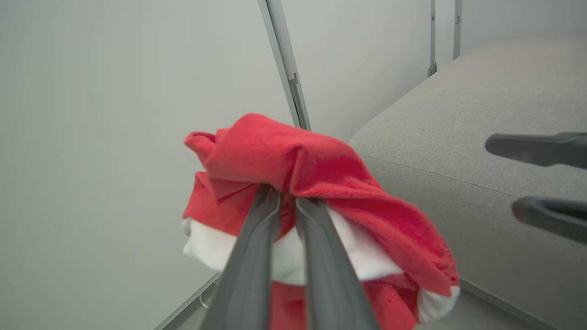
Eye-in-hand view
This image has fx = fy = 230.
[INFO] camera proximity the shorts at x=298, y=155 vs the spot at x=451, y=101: The shorts at x=298, y=155
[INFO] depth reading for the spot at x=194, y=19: 20 in
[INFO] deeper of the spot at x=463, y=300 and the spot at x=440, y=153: The spot at x=463, y=300
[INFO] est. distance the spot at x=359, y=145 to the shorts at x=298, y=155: 20 in
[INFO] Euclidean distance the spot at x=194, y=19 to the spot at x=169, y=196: 16 in
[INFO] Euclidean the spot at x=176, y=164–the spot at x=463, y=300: 29 in
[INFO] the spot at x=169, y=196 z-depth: 21 in
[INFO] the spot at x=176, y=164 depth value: 21 in
